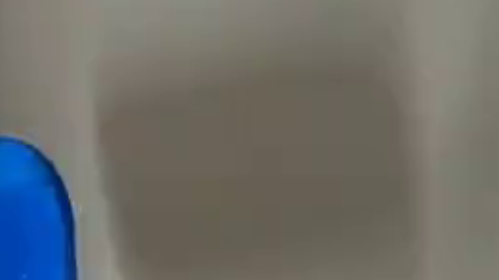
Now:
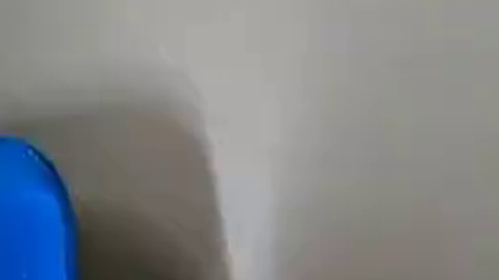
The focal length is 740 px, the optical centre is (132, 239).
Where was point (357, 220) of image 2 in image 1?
[321, 205]
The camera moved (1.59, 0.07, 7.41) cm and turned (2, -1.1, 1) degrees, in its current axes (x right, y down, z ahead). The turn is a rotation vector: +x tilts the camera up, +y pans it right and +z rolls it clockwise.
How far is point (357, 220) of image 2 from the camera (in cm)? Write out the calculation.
In image 1: (321, 205)
Lens distortion: small
Corrected for the turn = (321, 205) rotated by (-2, 1.1, -1) degrees = (336, 227)
Parallax in x = 336 - 357 = -21 px
Pixels from centre = 336 - 132 = 204 px
Depth = (focal length * move right - pixels from centre * move ahead) / parallax = (740 * 1.59 - 204 * 7.41) / (-21) = (1176.6 - 1511.64) / (-21) = -335.04 / (-21) = 16.0 cm
